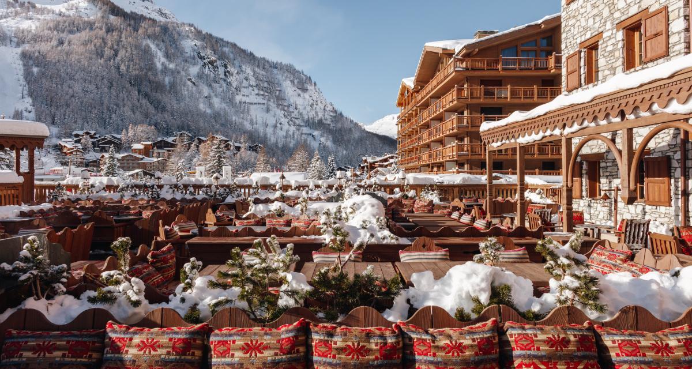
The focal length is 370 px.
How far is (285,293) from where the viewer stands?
7.69 feet

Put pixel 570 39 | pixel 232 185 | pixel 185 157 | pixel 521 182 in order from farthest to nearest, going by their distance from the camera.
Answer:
pixel 185 157 > pixel 232 185 > pixel 570 39 > pixel 521 182

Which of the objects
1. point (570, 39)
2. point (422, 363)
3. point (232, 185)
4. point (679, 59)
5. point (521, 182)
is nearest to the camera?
point (422, 363)

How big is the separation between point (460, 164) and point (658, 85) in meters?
23.6

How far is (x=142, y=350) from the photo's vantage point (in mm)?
2039

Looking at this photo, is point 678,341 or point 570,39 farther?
point 570,39

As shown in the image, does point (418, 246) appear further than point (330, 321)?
Yes

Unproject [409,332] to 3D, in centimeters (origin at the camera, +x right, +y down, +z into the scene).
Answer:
(35, 83, 208)

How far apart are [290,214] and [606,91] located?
614 centimetres

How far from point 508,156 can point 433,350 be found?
25.5 m

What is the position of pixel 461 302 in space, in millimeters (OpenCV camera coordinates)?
(721, 739, 2328)

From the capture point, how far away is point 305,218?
23.5 feet

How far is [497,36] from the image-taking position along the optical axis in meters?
25.1

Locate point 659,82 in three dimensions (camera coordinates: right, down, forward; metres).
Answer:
(3.79, -1.24, 4.49)

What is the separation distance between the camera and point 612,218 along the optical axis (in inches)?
427

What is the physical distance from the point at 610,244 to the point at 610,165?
27.0 ft

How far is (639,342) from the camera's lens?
6.66 feet

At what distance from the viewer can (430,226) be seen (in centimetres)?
741

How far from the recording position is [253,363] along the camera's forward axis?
6.60 feet

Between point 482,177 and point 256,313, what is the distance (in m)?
18.1

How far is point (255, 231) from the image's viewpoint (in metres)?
6.16

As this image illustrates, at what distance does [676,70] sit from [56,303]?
6.19 m

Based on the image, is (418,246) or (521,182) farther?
(521,182)
